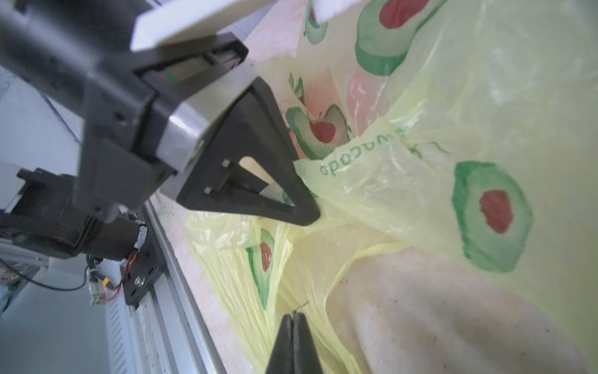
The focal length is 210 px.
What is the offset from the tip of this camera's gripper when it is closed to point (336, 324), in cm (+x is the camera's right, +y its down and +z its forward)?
(3.1, 4.2, 6.8)

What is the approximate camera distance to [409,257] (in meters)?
0.158

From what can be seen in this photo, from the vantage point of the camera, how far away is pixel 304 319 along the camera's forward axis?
0.087 meters

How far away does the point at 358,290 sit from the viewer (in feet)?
0.542

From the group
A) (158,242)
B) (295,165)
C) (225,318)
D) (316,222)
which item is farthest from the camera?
(158,242)

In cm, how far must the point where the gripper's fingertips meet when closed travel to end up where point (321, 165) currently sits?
7.0

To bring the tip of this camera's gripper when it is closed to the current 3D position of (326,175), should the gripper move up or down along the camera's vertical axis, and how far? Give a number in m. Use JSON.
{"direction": "up", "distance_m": 0.062}

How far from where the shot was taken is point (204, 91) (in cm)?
7.3

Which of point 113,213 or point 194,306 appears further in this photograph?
point 194,306

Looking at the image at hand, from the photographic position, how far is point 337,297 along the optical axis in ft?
0.560

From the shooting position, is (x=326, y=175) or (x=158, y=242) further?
(x=158, y=242)

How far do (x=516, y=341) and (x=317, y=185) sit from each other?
13.9cm

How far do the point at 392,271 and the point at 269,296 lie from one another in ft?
0.312

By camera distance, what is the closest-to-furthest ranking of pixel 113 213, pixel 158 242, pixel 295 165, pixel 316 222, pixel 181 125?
pixel 181 125 < pixel 113 213 < pixel 295 165 < pixel 316 222 < pixel 158 242

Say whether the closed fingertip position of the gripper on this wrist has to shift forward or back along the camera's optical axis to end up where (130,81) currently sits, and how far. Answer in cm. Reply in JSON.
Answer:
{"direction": "back", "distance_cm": 3.8}

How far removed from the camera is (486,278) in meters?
0.134

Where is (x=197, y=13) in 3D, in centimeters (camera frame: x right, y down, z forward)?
(-3.4, -5.9, 7.2)

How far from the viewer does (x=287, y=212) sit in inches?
5.09

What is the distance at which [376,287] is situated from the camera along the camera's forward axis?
0.161 m

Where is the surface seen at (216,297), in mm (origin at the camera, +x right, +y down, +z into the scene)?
(-84, 99, 222)

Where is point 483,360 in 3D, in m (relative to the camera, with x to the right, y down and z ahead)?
(0.109, 0.087, 0.120)

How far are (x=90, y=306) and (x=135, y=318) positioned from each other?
4.77 inches

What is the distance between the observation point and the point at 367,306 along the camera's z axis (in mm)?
158

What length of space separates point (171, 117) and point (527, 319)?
19.8cm

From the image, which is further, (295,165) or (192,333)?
(192,333)

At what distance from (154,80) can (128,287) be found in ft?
1.099

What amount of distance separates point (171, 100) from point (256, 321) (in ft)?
0.580
